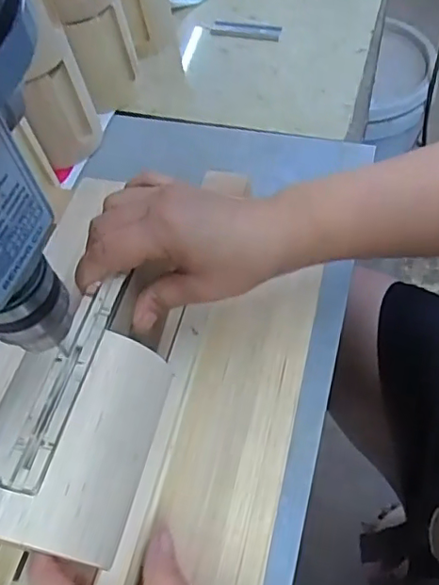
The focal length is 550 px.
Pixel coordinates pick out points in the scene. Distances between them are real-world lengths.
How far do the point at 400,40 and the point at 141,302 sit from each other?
93.8 centimetres

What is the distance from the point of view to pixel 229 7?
627 millimetres

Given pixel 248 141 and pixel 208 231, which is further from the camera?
pixel 248 141

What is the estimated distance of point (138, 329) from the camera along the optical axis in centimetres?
32.3

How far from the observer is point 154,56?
0.575m

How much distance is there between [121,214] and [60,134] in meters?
0.220

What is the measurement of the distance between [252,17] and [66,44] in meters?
0.242

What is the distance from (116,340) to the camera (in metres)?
0.288

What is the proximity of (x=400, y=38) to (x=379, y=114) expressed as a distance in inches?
7.58

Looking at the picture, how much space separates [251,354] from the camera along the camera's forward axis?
0.365 m

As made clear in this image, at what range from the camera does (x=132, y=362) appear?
0.947 feet

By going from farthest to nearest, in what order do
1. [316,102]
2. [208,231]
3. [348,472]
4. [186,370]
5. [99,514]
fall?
1. [348,472]
2. [316,102]
3. [186,370]
4. [208,231]
5. [99,514]

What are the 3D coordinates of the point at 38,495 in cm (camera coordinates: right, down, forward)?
(-7.7, 8.6, 25.0)

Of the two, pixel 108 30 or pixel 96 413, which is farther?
pixel 108 30

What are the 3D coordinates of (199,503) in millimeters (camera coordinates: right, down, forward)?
(-11, 117, 322)

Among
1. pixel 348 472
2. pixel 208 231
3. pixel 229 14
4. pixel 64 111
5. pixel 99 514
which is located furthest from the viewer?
pixel 348 472

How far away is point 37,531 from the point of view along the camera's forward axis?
24.5 centimetres

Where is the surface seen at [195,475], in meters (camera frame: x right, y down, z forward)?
(-0.013, 0.105, 0.330)

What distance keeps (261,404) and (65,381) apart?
128 mm

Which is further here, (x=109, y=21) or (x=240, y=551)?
(x=109, y=21)

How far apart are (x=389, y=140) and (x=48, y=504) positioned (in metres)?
0.926

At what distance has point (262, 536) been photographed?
0.310 meters

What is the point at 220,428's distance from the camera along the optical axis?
0.344 meters
